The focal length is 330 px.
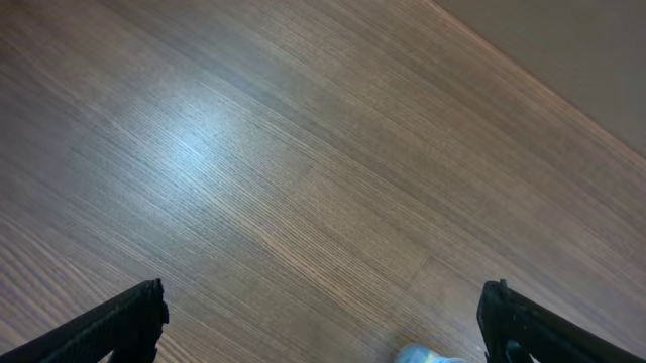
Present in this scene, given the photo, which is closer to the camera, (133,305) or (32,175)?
(133,305)

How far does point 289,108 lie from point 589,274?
41.3cm

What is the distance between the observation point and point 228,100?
37.6 centimetres

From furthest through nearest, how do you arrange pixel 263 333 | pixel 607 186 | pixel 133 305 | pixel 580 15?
1. pixel 580 15
2. pixel 607 186
3. pixel 263 333
4. pixel 133 305

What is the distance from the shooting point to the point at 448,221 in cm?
38.1

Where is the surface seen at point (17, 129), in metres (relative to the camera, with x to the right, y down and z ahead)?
(-0.319, -0.055, 0.337)

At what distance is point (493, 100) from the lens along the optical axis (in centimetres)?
42.5

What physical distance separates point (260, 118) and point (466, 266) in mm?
290

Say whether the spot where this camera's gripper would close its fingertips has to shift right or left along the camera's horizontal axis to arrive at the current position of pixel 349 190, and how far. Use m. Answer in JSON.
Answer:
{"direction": "right", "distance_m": 0.029}

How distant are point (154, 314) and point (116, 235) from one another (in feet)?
0.947

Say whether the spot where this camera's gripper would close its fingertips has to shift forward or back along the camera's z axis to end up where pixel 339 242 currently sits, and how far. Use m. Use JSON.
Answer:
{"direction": "forward", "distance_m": 0.263}

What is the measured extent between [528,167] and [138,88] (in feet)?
1.561

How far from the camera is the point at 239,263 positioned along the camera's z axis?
1.113 ft

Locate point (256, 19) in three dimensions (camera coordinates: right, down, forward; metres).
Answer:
(-0.084, -0.202, 0.405)

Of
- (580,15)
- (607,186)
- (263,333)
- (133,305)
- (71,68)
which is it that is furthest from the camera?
(580,15)

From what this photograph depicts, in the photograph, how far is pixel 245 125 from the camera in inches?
14.66

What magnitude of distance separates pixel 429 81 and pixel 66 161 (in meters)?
0.425

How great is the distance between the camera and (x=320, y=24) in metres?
0.415

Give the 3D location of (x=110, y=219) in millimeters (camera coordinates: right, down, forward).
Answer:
(-218, 37, 331)

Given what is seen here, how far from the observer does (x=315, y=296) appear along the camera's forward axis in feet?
1.124

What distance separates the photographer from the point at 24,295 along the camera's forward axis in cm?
30.6

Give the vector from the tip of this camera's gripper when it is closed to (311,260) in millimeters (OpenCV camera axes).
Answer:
(-13, 50, 255)

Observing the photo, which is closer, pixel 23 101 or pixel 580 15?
pixel 23 101

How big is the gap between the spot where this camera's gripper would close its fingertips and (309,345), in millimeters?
271

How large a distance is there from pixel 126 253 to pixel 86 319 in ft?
0.985

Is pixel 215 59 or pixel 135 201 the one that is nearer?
pixel 135 201

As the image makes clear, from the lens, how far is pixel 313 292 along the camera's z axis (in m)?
0.343
